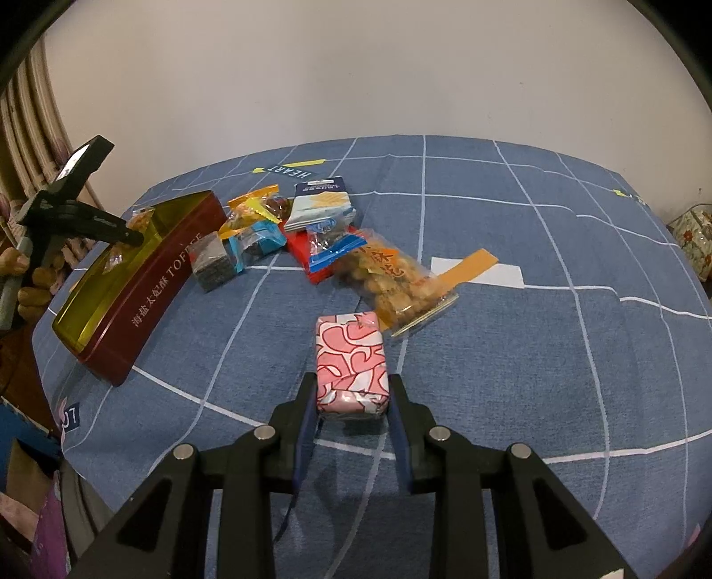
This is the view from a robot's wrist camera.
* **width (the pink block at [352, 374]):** 0.030 m
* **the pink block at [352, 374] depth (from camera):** 0.112 m
